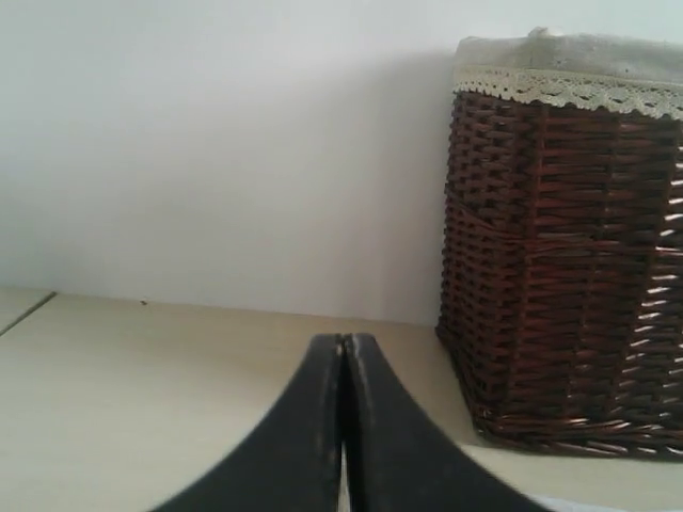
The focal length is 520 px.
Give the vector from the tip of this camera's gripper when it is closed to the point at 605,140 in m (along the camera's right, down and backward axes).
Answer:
(0.199, -0.101, -0.280)

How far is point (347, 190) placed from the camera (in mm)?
657

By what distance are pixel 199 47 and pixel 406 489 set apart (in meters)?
0.625

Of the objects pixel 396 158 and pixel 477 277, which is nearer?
pixel 477 277

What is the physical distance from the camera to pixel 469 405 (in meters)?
0.535

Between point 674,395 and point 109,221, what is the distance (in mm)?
654

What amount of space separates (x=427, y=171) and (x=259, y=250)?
239 millimetres

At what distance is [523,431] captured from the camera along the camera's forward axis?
1.574ft

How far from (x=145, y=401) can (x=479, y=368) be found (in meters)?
0.325

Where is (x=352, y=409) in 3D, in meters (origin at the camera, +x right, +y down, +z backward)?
(0.002, 0.031, -0.093)

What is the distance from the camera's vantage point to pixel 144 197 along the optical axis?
2.212 feet

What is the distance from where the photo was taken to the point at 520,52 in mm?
400

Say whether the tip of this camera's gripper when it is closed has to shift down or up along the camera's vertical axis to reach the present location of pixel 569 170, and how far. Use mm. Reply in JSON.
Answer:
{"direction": "up", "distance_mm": 80}

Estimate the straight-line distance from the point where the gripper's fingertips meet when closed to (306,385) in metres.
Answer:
0.030

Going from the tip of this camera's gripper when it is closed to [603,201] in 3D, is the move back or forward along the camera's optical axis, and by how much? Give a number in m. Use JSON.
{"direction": "forward", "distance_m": 0.294}

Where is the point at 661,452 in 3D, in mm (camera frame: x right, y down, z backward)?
(297, 204, -489)

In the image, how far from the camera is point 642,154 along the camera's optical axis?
0.400 metres

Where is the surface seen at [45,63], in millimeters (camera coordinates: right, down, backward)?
(-347, -199, -627)

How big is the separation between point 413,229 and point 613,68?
1.075ft

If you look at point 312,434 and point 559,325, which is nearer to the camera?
point 312,434

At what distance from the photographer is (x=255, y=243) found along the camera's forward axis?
68.7cm

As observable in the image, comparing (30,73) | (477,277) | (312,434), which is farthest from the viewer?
(30,73)

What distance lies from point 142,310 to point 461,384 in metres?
0.415

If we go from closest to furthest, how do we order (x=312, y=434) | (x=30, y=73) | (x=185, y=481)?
(x=312, y=434)
(x=185, y=481)
(x=30, y=73)

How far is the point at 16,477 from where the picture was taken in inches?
15.95

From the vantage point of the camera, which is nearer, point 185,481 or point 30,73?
point 185,481

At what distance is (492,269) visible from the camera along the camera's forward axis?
18.58 inches
